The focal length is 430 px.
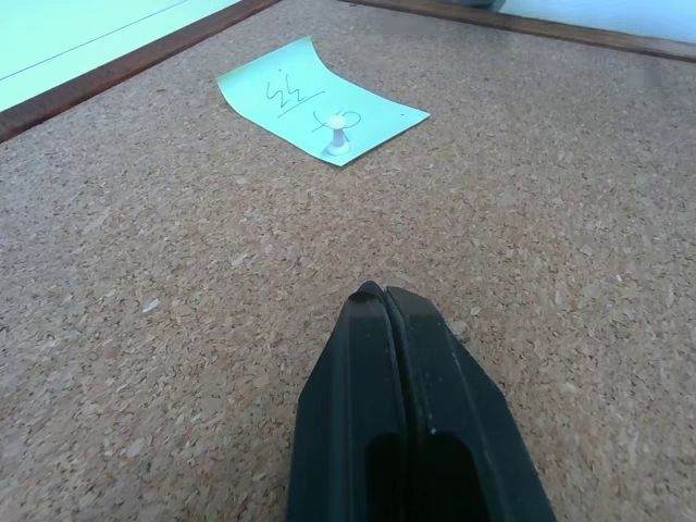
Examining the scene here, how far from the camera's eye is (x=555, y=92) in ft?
0.584

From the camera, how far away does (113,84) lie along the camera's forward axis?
0.189 metres

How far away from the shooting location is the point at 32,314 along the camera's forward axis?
0.347 feet

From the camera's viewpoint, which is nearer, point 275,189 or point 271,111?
point 275,189

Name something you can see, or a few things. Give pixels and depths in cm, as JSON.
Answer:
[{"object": "whitish pin", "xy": [336, 134], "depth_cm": 15.8}]

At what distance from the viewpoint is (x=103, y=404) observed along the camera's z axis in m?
0.090

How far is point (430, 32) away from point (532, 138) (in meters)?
0.108

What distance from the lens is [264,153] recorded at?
0.151 m

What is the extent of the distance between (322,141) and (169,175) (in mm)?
55

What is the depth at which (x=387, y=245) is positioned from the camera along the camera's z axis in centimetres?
12.1

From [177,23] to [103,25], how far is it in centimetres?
4.9

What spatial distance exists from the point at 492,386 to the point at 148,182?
0.124 meters

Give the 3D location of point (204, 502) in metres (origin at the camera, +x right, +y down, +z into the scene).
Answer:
(-0.026, 0.044, 0.078)

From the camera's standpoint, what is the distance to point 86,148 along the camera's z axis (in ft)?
0.508

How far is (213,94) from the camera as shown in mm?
182

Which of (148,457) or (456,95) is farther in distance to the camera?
(456,95)

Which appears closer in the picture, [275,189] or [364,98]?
[275,189]

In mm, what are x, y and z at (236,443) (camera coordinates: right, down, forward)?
(-22, 36, 85)
